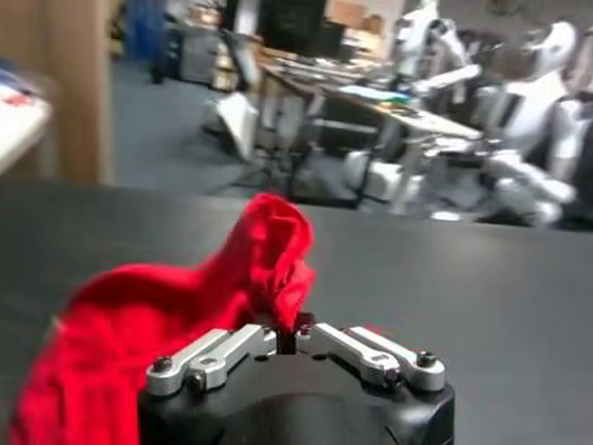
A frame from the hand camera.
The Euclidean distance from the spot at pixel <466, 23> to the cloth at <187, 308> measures 28 ft.
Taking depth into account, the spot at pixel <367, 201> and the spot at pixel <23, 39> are 8 ft apart.
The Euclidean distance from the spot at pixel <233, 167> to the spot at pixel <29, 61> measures 6 ft.
